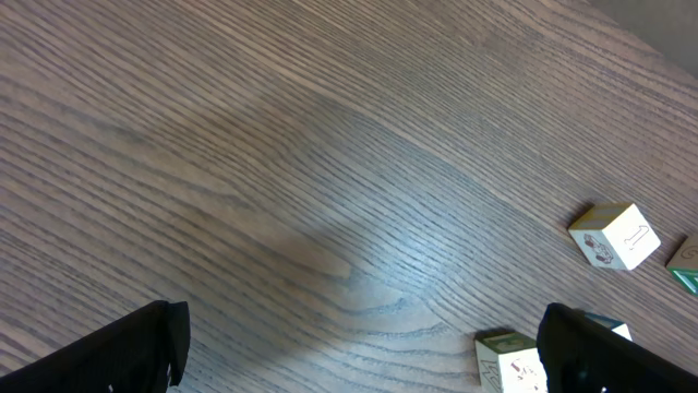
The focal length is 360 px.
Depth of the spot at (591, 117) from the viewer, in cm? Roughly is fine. 26 centimeters
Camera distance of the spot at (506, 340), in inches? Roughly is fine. 9 inches
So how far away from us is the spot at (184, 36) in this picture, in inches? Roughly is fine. 9 inches
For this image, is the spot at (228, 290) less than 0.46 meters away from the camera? Yes
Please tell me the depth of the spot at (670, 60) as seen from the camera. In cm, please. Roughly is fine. 27 centimeters
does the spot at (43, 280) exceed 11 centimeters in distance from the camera Yes
